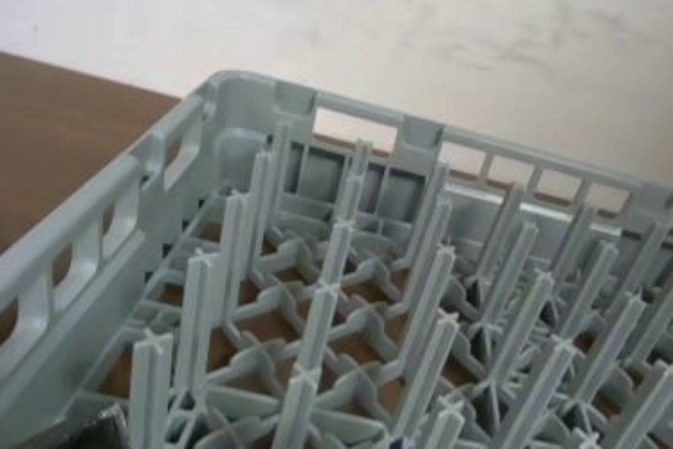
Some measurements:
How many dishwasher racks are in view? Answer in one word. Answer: One
Estimate how much forward motion is left before the fingertips draw level with the grey dishwasher rack seen at (x=432, y=347). (Unit: cm) A rough figure will do. Just the number. Answer: 14
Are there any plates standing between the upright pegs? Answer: No, there are none.
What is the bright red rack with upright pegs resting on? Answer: The rack is grey rather than bright red, and it rests on a brown surface.
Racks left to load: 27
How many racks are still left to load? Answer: 27 racks
